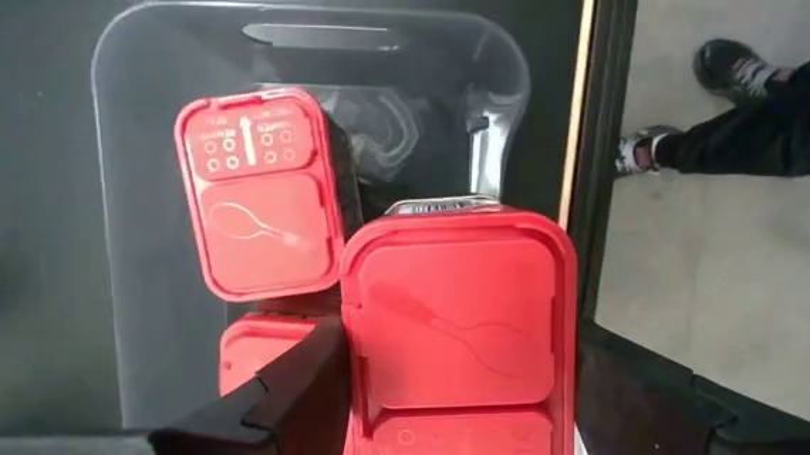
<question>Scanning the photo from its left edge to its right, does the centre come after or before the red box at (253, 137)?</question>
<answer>after</answer>
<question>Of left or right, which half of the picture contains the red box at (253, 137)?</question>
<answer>left</answer>
